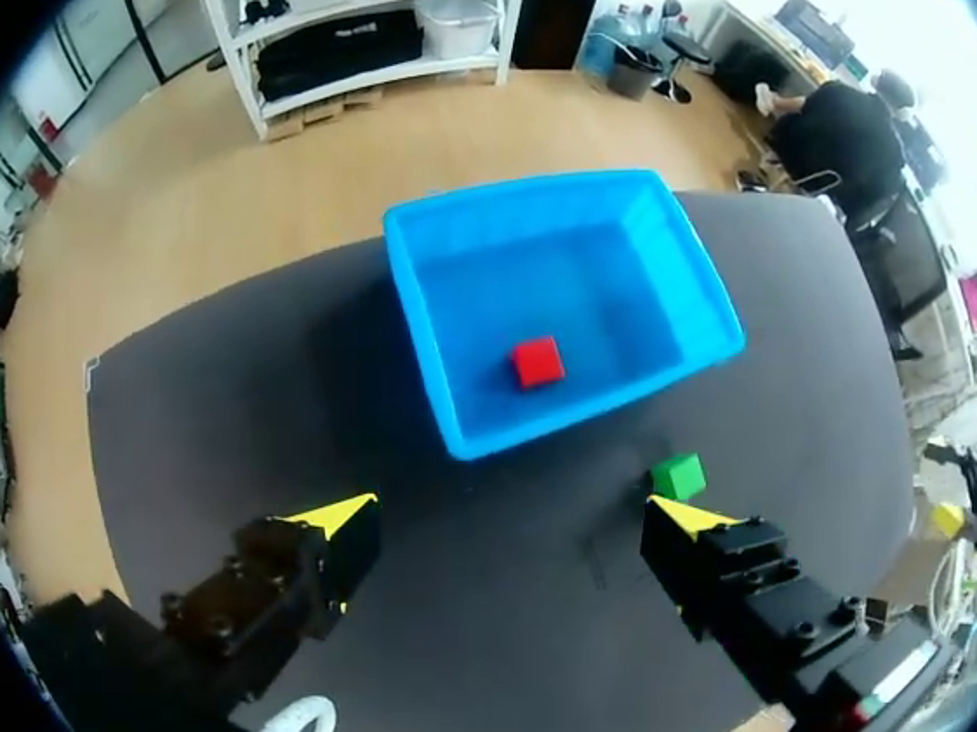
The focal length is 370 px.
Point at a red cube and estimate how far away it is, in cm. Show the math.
Position in the image: (539, 362)
Edge pixels: (513, 371), (561, 355)
Span in the image = sqrt((561 - 513)**2 + (371 - 355)**2) = 51 px
Physical span ~ 3.5 cm
Distance from the camera = focal length * physical span / span in the image = 370 * 3.5 / 51 = 25.4 cm
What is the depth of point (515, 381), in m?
0.27
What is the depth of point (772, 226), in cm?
38.0
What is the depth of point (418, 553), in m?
0.24
